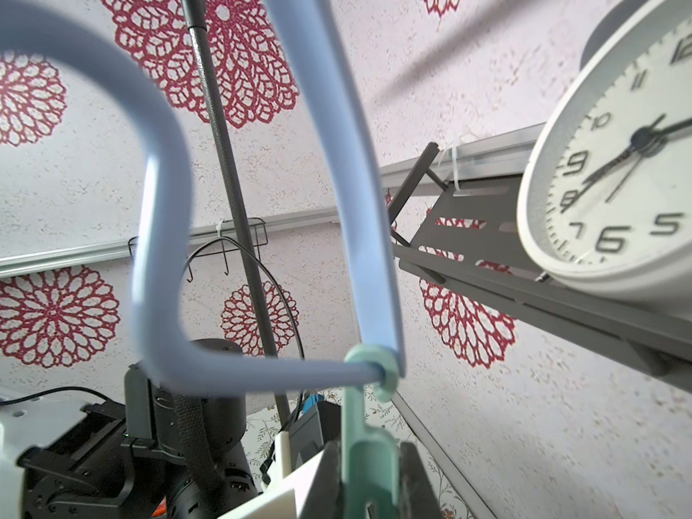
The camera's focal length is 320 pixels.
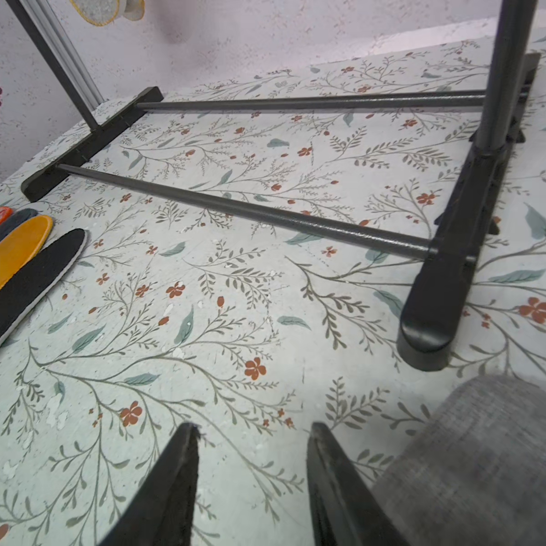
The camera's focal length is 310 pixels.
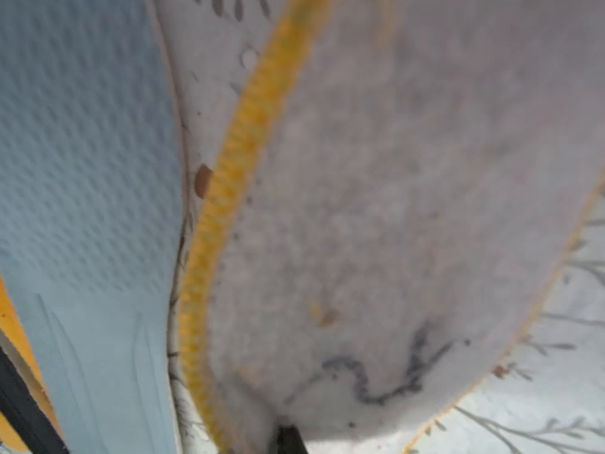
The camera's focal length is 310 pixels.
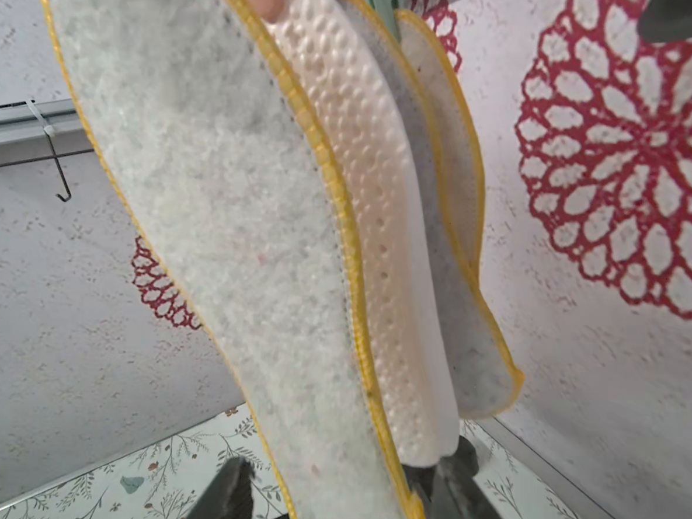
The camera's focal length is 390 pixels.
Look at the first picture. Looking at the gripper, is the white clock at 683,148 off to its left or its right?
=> Right
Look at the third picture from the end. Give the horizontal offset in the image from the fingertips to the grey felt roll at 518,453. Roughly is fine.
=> Right: 0.10 m
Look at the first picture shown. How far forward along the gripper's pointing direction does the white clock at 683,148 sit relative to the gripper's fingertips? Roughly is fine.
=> About 0.04 m
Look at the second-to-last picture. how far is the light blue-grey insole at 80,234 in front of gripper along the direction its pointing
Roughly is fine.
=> About 0.04 m
